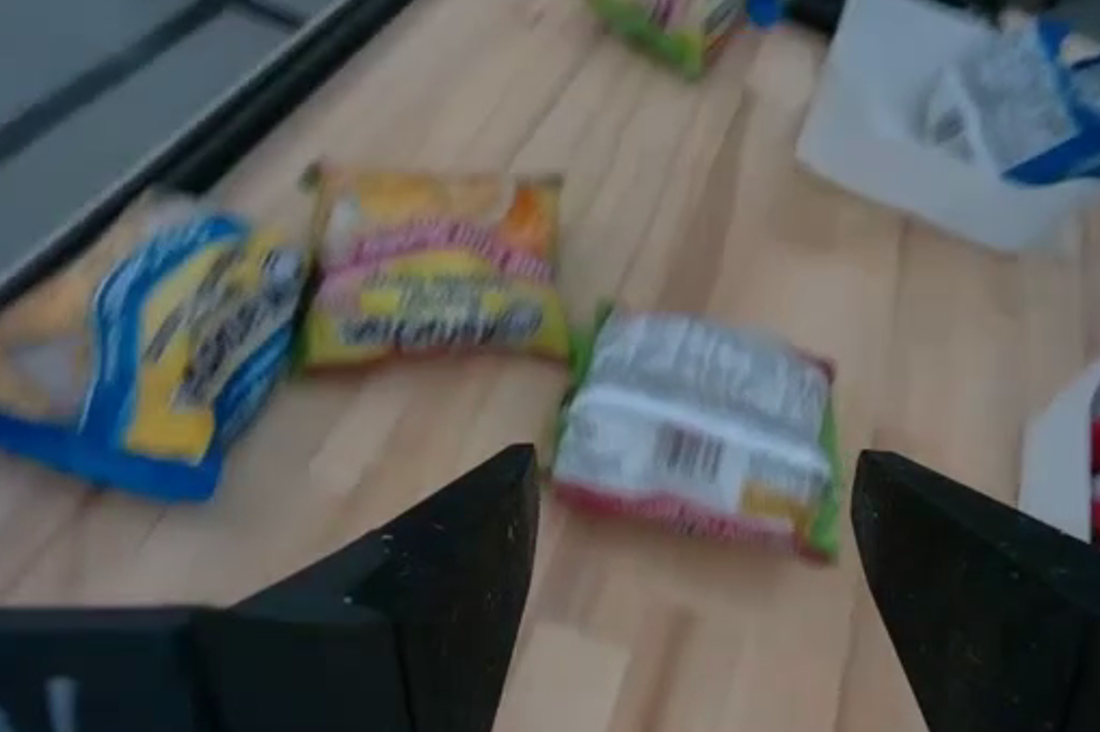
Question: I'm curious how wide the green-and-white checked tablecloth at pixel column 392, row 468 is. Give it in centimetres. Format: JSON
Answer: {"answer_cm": null}

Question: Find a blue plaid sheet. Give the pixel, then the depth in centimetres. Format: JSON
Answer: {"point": null, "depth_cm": null}

